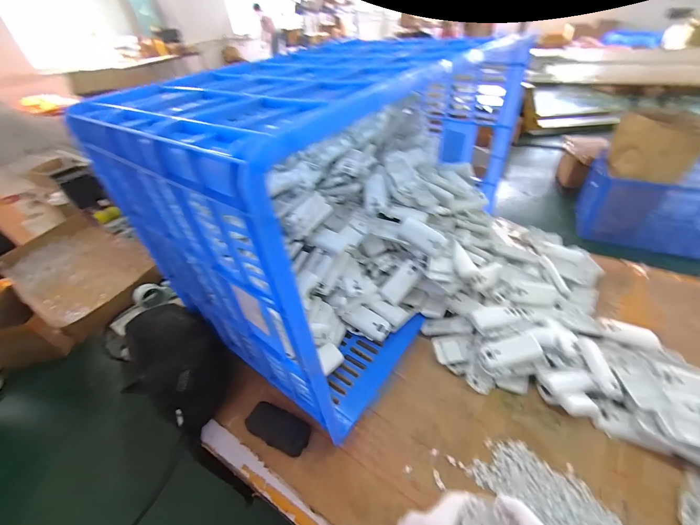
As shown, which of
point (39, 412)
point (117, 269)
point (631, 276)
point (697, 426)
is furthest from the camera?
point (39, 412)

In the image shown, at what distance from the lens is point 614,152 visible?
1557 mm

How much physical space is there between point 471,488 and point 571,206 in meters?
2.124

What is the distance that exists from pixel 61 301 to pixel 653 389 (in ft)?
4.069

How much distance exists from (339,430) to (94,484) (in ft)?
5.155

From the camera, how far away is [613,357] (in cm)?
50.3

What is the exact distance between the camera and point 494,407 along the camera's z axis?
508 mm

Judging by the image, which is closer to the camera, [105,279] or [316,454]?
[316,454]

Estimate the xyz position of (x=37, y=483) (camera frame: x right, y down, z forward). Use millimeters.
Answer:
(-1283, 907, 1265)

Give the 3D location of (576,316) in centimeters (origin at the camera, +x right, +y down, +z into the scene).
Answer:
(42.6, 10.2, 58.0)

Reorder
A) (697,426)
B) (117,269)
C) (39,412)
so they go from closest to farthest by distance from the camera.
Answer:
(697,426) < (117,269) < (39,412)

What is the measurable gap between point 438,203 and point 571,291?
33.0cm

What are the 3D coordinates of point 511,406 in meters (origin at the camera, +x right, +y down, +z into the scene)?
(0.264, 0.236, 0.504)

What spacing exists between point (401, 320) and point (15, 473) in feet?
5.703

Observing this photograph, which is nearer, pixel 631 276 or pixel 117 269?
pixel 631 276

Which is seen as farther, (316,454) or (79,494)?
(79,494)

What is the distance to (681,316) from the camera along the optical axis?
602 millimetres

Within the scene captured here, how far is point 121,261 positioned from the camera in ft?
2.776

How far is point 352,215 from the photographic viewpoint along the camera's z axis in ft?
2.061

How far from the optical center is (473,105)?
654mm

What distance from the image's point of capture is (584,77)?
6.053 ft

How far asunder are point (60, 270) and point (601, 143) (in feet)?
8.779

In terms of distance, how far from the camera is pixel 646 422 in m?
0.429
